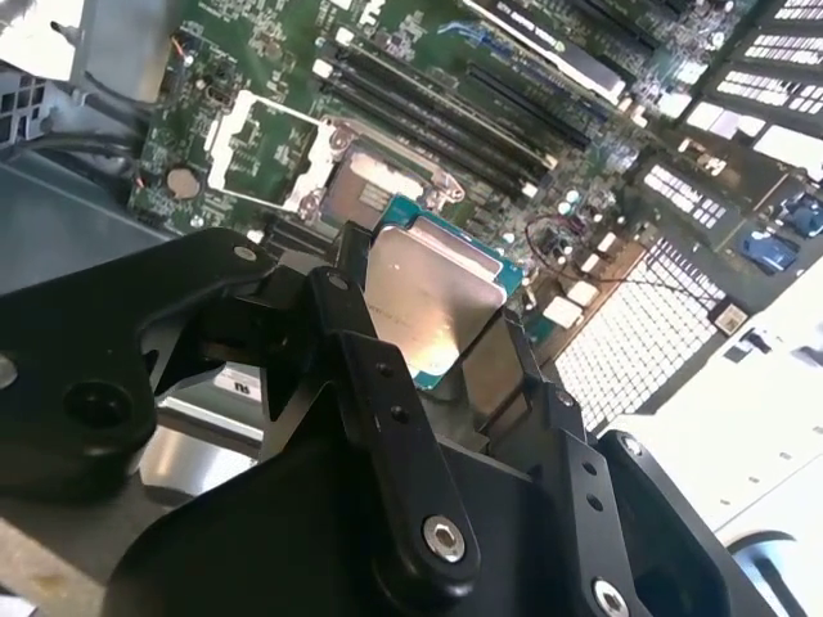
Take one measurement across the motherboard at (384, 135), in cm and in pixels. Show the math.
Real span ~ 29.4 cm
Edges: (149, 135), (652, 135)
Apparent span = 652 - 149 = 503 px
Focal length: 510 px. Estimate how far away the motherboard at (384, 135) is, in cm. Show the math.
Depth = focal length * real span / apparent span = 510 * 29.4 / 503 = 29.8 cm
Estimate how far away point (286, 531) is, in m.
0.063
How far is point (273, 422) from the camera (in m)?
0.099
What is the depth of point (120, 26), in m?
0.299
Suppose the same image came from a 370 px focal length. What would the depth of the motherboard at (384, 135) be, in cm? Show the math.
Depth = focal length * real span / apparent span = 370 * 29.4 / 503 = 21.6 cm
